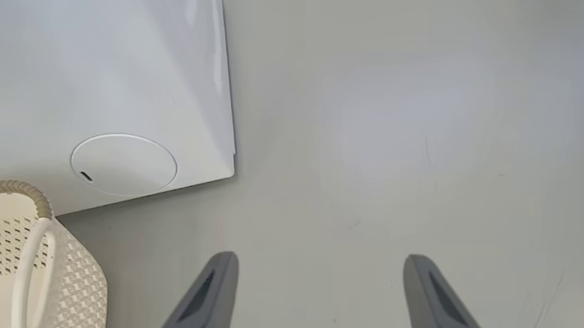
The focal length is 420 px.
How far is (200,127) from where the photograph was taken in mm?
436

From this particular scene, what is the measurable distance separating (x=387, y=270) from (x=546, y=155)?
23.0cm

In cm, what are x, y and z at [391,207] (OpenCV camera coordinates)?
(11.3, 4.9, 46.8)

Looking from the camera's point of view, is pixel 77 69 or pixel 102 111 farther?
pixel 102 111

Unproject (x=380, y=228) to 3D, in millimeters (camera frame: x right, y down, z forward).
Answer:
(98, 71, 455)

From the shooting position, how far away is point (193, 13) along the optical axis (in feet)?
1.53

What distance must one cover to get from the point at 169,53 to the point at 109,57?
0.05 metres

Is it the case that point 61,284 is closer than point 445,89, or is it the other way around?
point 61,284

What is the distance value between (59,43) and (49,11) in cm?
2.8

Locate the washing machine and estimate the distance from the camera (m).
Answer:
(17,43), 0.331 m

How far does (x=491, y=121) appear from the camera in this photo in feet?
1.67

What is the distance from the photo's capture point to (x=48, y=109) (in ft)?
1.27

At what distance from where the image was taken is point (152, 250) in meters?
0.49

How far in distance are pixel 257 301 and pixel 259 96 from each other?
11.57 inches

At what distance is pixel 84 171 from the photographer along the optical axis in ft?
1.51

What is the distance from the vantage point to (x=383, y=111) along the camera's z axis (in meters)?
0.55

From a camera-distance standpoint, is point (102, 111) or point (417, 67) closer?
point (102, 111)

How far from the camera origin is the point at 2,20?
1.031 feet
